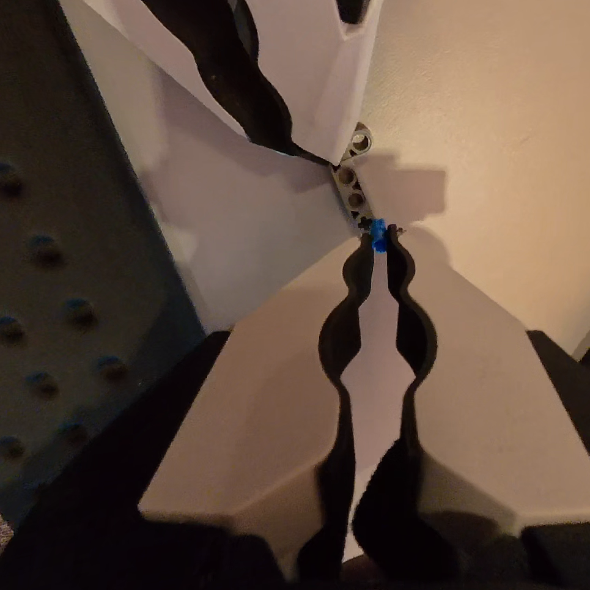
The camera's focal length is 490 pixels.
- How far does the camera sit from the point at [103, 125] (mm)?
- 156 millimeters
- Checking: how far is the point at [367, 30] from my camera right now (mm)?
- 88 millimeters
- Tell me how far into the scene the point at [387, 512] sits, measured from the camera. Measure in mm.
- 199 millimeters
